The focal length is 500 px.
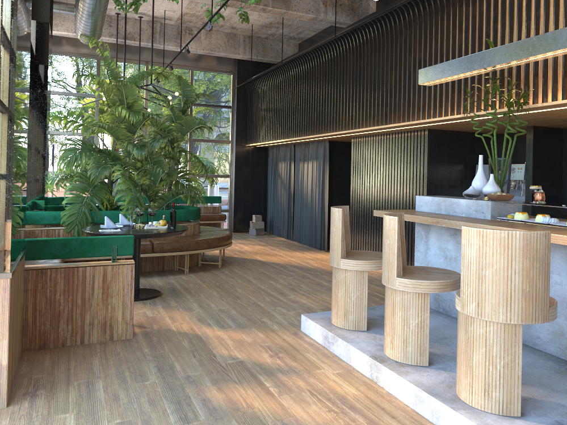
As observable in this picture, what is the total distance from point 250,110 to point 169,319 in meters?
7.60

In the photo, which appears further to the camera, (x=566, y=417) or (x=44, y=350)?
(x=44, y=350)

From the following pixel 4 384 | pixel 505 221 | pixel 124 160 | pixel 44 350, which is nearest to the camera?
pixel 4 384

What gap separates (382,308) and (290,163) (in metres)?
6.30

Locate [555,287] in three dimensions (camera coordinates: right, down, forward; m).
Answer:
(1.92, 0.54, 3.45)

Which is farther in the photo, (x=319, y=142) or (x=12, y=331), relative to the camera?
(x=319, y=142)

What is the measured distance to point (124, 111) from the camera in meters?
7.05

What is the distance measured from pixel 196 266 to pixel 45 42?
143 inches

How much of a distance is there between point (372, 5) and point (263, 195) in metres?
5.32

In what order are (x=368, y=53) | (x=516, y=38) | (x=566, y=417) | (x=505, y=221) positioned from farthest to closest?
(x=368, y=53), (x=516, y=38), (x=505, y=221), (x=566, y=417)

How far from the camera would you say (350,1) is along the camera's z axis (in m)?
8.20

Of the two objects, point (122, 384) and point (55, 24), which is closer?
point (122, 384)

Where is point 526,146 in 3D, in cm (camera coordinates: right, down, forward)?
(291, -79, 577)

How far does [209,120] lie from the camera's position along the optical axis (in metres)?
11.8

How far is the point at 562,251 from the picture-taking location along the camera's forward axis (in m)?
3.39

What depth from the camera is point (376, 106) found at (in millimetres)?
6651

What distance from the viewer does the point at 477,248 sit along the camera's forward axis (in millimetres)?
2641

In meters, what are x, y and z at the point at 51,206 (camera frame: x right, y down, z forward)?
(-3.41, -0.11, 7.83)

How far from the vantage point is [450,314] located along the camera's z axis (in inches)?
177

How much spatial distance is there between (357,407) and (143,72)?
6508 mm

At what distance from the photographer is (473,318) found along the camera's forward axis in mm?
2704

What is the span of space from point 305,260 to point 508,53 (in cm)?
513

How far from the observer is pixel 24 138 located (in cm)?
368
